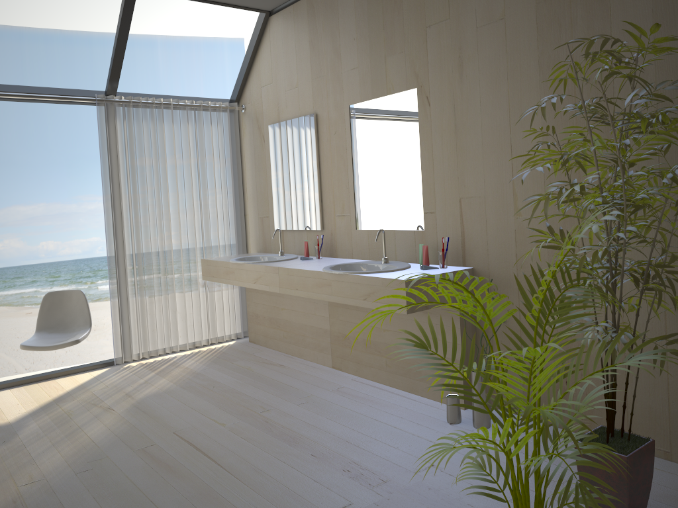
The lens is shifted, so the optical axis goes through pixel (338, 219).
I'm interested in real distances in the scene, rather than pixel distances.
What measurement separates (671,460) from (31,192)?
13.8 metres

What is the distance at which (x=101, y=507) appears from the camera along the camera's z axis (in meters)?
2.39

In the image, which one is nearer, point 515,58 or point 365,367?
point 515,58

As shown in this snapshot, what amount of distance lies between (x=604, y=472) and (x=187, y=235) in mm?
3627

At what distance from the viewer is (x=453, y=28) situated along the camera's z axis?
328cm

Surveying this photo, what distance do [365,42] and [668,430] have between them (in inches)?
109

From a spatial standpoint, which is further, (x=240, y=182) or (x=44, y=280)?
(x=44, y=280)

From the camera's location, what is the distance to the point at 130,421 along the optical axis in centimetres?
335

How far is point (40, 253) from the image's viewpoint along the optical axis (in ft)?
44.1

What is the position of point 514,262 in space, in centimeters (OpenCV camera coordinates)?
(92, 23, 307)

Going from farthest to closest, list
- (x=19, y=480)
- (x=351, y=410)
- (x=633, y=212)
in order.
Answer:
1. (x=351, y=410)
2. (x=19, y=480)
3. (x=633, y=212)

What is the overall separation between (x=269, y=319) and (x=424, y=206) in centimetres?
191

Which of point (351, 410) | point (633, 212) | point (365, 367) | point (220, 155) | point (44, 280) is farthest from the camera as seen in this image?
point (44, 280)

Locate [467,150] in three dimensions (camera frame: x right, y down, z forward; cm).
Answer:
(71, -38, 326)

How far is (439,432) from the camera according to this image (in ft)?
9.65

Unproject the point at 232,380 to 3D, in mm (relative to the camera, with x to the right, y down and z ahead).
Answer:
(-730, 1112, 4024)

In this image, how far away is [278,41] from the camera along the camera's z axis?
15.4ft

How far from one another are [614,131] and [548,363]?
1464 mm

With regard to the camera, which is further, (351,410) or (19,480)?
(351,410)

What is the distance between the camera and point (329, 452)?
2784mm

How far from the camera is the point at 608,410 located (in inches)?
81.9

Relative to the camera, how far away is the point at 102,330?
1406 centimetres

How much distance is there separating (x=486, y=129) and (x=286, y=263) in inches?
66.7
